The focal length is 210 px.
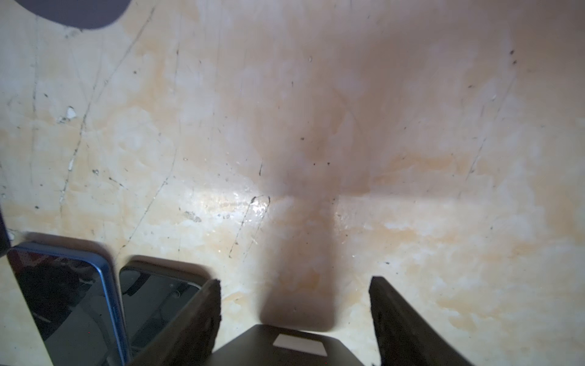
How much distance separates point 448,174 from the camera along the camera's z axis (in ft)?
0.429

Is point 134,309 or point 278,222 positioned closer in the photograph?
point 278,222

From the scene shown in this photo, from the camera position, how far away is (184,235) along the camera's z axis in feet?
0.501

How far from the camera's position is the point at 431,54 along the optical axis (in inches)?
4.35

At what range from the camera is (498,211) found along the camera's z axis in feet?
0.452

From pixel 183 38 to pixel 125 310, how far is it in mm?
202

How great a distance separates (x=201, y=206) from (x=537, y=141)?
8.50 inches

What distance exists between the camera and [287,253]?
15.5 centimetres

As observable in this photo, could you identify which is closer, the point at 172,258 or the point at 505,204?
the point at 505,204

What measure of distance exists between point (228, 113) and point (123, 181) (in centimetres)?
8.9

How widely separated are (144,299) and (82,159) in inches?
4.32

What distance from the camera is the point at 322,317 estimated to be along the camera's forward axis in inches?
6.86

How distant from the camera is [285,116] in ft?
0.404

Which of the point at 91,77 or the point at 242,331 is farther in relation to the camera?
the point at 242,331

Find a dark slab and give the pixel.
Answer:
(285, 348)

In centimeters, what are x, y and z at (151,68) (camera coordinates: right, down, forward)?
(-8.3, -5.9, 11.7)

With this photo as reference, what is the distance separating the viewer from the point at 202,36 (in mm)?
111

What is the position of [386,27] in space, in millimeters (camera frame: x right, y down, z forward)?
(47, -74, 107)
